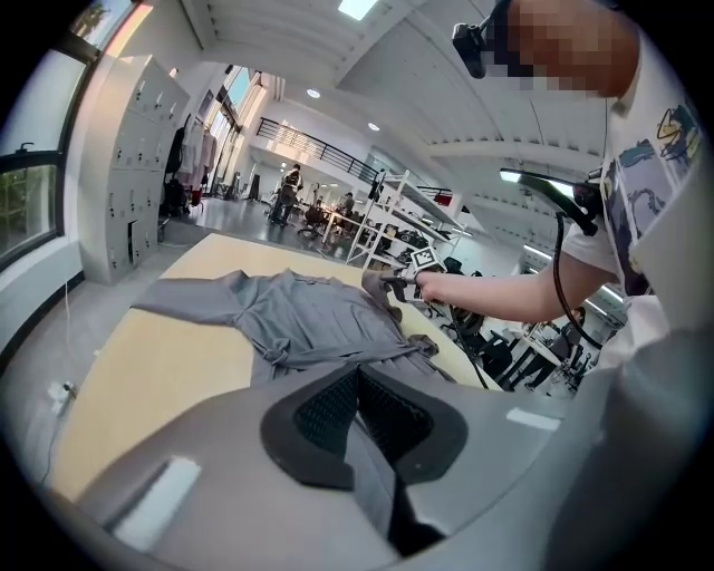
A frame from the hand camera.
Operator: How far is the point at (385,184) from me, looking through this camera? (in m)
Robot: 2.688m
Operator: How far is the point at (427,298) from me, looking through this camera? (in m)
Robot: 0.433m
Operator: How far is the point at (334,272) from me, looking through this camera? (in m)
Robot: 0.830m
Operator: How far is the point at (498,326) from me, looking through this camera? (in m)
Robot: 1.498m
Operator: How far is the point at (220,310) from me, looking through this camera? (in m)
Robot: 0.303m
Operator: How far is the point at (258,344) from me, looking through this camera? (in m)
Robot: 0.274m
